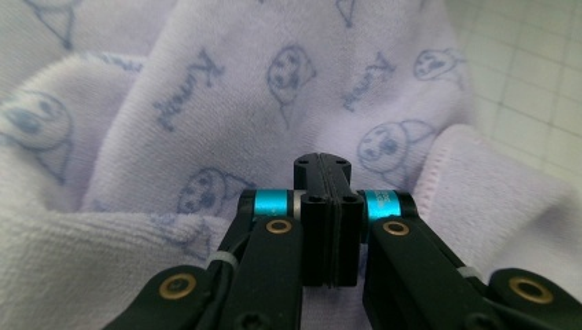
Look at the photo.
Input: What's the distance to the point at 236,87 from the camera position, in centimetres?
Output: 11.5 cm.
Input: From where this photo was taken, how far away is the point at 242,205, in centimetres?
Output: 8.7 cm.
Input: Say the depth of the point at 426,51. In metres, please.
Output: 0.150 m.
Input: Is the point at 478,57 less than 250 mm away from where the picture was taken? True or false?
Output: True.
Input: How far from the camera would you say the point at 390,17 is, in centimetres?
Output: 15.0 cm.
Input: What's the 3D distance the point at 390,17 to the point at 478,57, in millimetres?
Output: 51 mm.
